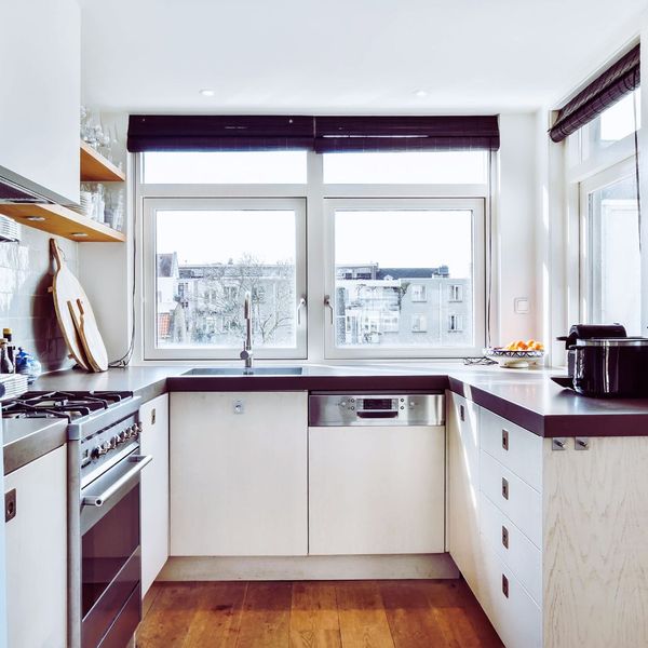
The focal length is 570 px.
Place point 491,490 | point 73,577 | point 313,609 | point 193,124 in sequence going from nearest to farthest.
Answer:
point 73,577 → point 491,490 → point 313,609 → point 193,124

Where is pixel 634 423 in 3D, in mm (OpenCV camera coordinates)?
(801, 258, 1473)

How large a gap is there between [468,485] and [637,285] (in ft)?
3.66

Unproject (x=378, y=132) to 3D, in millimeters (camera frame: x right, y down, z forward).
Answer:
(291, -1023, 3047)

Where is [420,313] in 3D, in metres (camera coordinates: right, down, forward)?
(0.54, -0.06, 3.19)

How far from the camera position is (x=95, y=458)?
159cm

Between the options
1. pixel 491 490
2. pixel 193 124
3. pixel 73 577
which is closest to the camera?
pixel 73 577

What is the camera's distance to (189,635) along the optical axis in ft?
6.88

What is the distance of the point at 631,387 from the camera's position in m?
1.75

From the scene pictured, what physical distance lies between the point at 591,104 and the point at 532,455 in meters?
1.73

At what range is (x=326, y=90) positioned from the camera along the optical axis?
9.00 feet

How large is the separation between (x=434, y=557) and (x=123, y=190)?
2.41 meters

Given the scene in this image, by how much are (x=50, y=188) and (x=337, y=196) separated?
5.56 ft

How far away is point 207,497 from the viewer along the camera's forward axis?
8.10ft

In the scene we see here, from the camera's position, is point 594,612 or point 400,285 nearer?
point 594,612

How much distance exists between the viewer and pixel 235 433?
248cm

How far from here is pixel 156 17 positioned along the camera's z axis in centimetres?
210

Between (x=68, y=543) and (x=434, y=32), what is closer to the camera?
(x=68, y=543)

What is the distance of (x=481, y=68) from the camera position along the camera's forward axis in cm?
254

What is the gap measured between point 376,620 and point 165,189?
7.70ft

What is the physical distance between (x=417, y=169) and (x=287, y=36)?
1182 mm

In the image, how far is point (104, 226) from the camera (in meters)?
2.70

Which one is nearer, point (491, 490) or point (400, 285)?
point (491, 490)
